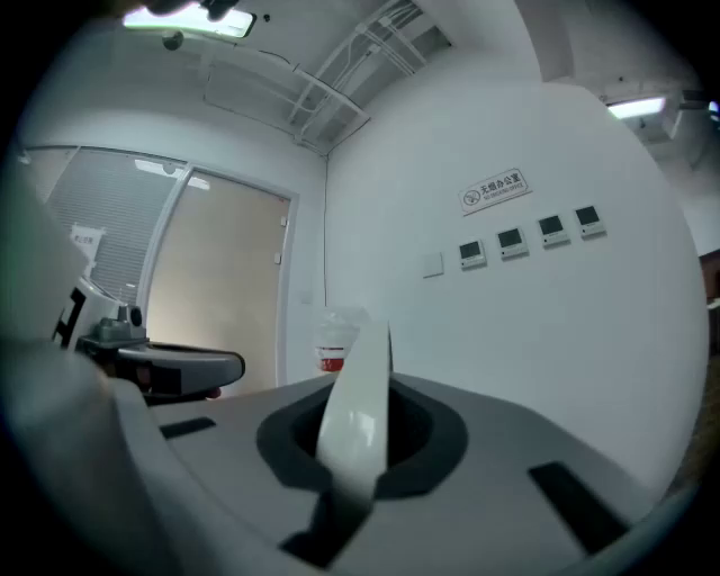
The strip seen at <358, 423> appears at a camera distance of 2.0 inches.
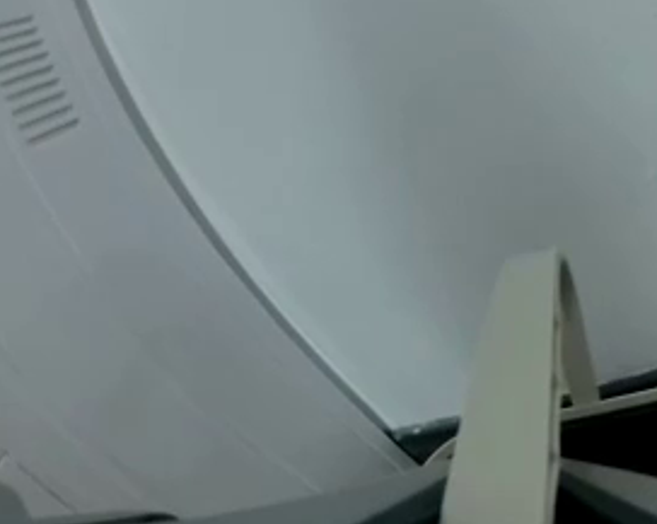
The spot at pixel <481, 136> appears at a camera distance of 8.9 inches.
